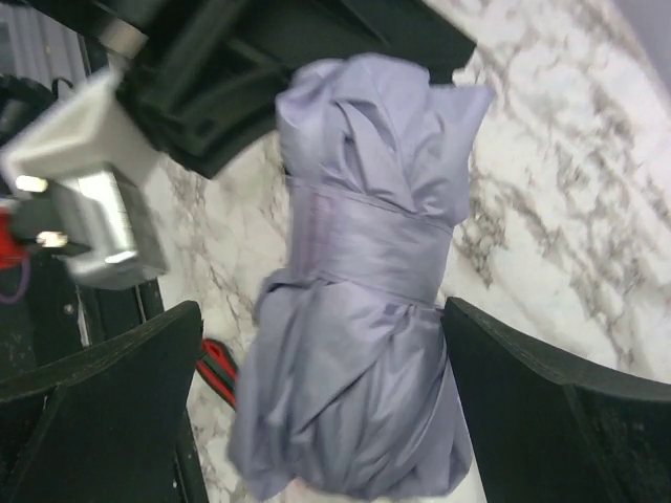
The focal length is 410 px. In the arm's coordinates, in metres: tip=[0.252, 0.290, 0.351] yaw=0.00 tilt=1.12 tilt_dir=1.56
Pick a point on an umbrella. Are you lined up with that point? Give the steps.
Umbrella: pixel (348, 406)
Spot straight below the gripper: (321, 308)
Gap right in the picture ~ 0.008 m
Gap up in the picture ~ -0.032 m
Picture right, in the arm's axes = (cos(yaw), sin(yaw)) = (cos(0.00), sin(0.00)) = (1.000, 0.000)
Picture up, in the arm's axes = (-sin(yaw), cos(yaw)) = (0.000, 1.000)
Move = gap right * picture right + gap up * picture up = 0.008 * (1.000, 0.000) + (-0.032) * (0.000, 1.000) = (0.008, -0.032) m
Goal = tip + move = (0.252, 0.290) + (0.008, -0.032) = (0.260, 0.258) m
Distance to move = sqrt(0.008**2 + (-0.032)**2) = 0.033 m
Lined up (within 0.02 m)? 0.033 >= 0.02, so no
